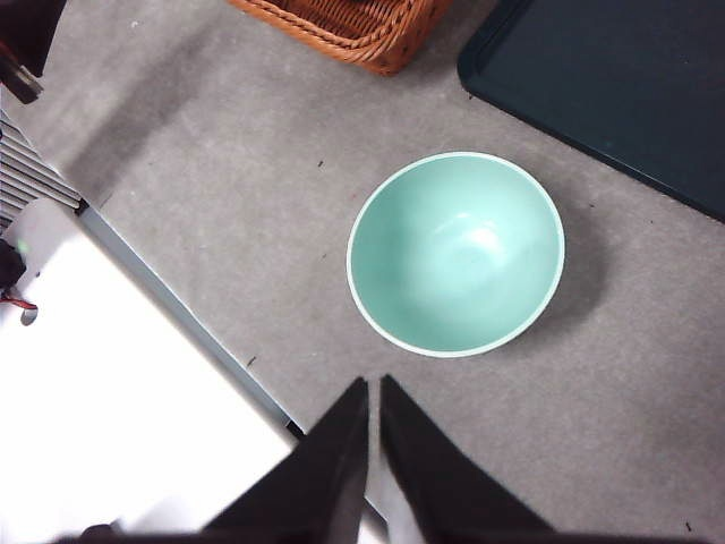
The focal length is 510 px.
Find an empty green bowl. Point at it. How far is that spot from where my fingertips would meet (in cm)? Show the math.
Where the fingertips would meet: at (375, 393), depth ≈ 12.3 cm
Empty green bowl: at (455, 255), depth ≈ 33.8 cm
Ahead = object depth − fingertip depth = 33.8 − 12.3 = 21.5 cm
Right of the fingertips ≈ 5.5 cm
Down from the fingertips ≈ -4.0 cm
Straight-line distance = √(ahead² + right² + down²) = √(21.5² + 5.5² + (-4.0)²) = 22.5 cm
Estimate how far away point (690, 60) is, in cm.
32.3
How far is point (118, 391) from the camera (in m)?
0.391
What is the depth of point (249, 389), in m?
0.360
